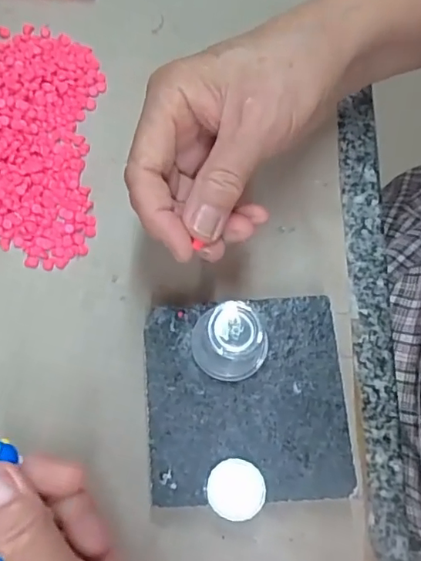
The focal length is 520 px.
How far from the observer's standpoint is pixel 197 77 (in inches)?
8.84

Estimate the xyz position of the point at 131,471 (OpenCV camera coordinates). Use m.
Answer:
(-0.041, 0.099, 0.270)

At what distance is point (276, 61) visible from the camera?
223 mm

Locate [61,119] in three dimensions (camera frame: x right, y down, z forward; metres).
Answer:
(-0.093, -0.100, 0.319)

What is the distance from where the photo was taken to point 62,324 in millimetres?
290

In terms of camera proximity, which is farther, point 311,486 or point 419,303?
point 419,303

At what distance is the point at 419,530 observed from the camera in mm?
314

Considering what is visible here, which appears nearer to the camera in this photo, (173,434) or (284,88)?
(284,88)

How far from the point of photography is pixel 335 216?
0.32 m

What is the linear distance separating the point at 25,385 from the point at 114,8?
0.25m

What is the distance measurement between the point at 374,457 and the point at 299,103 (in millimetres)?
184

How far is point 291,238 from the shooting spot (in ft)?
1.01

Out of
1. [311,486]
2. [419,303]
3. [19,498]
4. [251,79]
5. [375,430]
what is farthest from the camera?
[419,303]

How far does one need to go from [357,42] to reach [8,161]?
0.20m

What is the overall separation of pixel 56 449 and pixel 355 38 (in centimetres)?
24.7

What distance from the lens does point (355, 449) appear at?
28.2 centimetres

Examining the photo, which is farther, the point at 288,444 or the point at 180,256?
the point at 288,444

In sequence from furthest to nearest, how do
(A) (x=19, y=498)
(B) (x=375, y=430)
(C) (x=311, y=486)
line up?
1. (B) (x=375, y=430)
2. (C) (x=311, y=486)
3. (A) (x=19, y=498)

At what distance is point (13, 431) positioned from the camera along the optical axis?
0.27m

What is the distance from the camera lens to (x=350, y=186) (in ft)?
1.07

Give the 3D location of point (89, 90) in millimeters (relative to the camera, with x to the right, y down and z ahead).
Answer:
(-77, -120, 327)

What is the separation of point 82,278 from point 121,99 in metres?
0.12

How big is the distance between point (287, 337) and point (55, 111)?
19.6 centimetres
